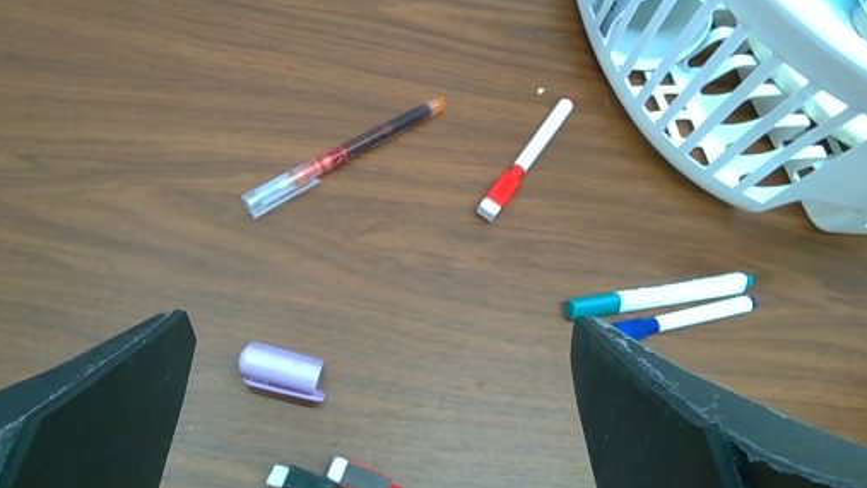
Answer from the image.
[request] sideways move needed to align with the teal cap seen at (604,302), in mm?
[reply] right 116 mm
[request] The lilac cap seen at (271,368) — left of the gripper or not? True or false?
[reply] true
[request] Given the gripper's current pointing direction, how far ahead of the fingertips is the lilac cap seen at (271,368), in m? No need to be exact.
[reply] 0.08 m
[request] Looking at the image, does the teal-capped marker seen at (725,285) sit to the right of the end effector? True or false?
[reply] true
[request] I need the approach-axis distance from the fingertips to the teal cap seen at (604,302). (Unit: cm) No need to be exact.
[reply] 14 cm
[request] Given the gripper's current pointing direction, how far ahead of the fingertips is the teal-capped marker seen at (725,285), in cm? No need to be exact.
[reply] 16 cm
